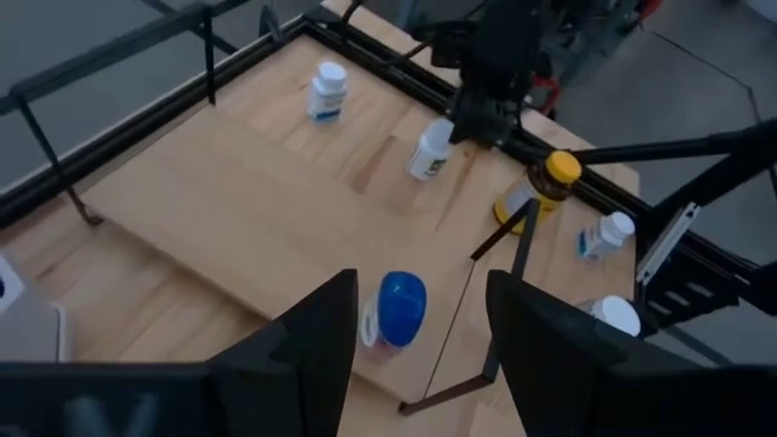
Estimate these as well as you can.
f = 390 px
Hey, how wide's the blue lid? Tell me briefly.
The blue lid: about 4.0 cm.

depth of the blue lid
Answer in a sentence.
The camera is 34.5 cm from the blue lid.

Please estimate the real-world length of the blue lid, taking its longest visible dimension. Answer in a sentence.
I'd say 6.4 cm.

